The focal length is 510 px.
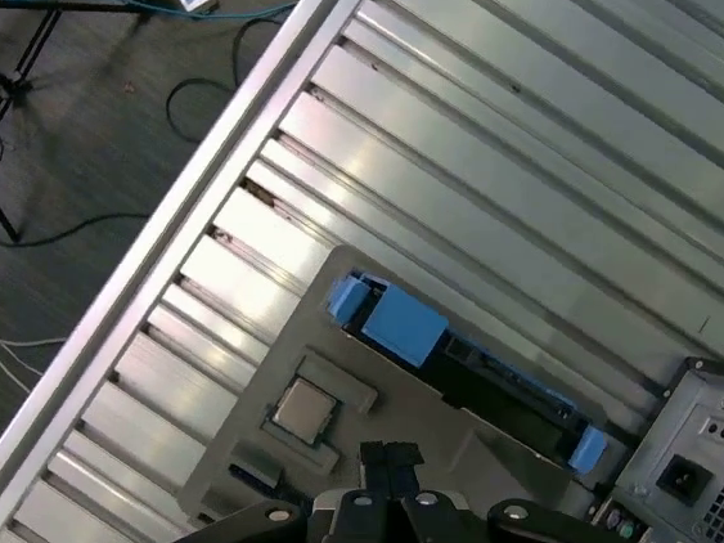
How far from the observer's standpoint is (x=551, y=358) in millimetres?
352

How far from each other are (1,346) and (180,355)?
1095 mm

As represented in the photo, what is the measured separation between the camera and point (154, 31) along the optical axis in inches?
46.88

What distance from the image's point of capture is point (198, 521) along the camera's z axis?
31.3 centimetres

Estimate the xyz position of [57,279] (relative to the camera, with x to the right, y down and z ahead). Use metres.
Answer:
(-0.713, 0.020, 1.173)

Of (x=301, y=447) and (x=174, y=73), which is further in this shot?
(x=174, y=73)

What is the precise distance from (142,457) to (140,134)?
102.5 centimetres

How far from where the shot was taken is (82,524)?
0.34m

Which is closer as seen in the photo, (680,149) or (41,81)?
(680,149)

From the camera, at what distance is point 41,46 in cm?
113.5

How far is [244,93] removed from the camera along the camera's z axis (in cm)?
35.1

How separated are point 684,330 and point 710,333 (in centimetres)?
1.9

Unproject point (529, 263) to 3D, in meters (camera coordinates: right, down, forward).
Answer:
(0.115, -0.006, 0.354)

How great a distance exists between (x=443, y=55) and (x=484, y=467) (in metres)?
0.28

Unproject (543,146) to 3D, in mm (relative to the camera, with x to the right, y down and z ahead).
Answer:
(127, -88, 357)

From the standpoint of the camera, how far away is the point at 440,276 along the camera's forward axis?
1.156ft

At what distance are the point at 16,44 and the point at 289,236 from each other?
1.22 m

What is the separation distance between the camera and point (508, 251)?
1.161ft

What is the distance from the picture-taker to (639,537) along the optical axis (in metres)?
0.30

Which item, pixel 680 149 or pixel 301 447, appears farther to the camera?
pixel 680 149

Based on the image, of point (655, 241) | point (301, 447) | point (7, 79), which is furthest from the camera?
point (7, 79)

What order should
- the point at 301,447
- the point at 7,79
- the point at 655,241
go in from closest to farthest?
the point at 301,447, the point at 655,241, the point at 7,79

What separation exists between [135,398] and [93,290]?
957 millimetres
